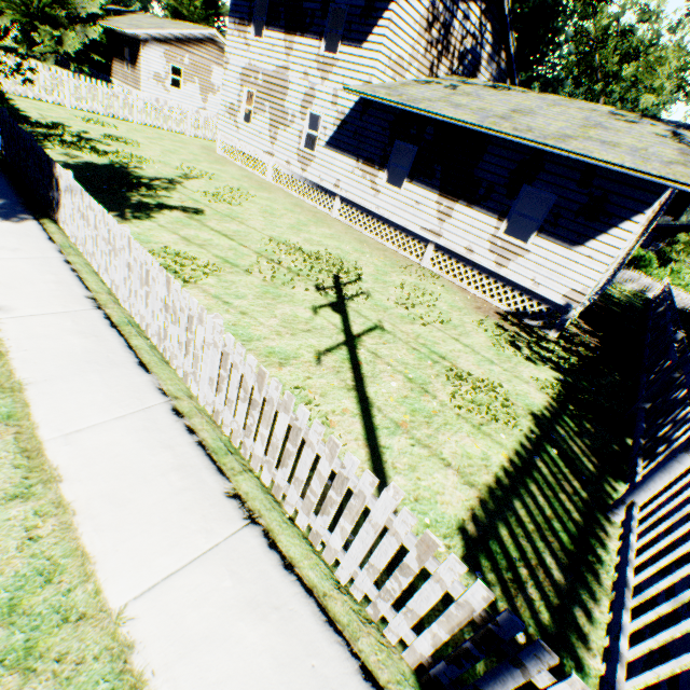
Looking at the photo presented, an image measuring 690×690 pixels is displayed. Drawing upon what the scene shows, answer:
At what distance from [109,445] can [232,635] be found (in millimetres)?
2077

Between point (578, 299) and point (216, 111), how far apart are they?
33.9m

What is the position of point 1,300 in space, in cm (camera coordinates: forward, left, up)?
(462, 460, 60)

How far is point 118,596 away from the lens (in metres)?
2.48

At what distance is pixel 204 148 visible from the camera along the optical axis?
806 inches

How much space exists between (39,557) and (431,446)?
4241mm

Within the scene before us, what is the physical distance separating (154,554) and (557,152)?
11.1 metres

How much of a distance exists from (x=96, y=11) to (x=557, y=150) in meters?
35.1

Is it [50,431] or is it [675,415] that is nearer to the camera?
[50,431]

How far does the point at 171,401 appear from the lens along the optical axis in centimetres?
408

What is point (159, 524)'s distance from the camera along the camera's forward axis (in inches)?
116

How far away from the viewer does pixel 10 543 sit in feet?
8.34

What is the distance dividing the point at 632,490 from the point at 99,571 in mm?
6062

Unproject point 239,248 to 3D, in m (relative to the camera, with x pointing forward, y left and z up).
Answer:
(9.01, 2.74, 2.52)

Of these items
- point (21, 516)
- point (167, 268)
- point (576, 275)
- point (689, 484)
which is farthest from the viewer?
point (576, 275)

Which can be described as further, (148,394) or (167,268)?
(167,268)

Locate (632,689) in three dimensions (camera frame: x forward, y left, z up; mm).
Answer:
(3098, -2580, -3093)

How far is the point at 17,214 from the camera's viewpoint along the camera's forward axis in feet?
22.1

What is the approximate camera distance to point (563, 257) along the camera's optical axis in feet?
32.9

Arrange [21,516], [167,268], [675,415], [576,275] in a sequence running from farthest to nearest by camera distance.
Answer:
[576,275] > [167,268] > [675,415] > [21,516]

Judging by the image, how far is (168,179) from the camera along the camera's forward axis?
12445 millimetres

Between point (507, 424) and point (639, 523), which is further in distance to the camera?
point (507, 424)

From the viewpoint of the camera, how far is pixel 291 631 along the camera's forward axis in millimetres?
2623
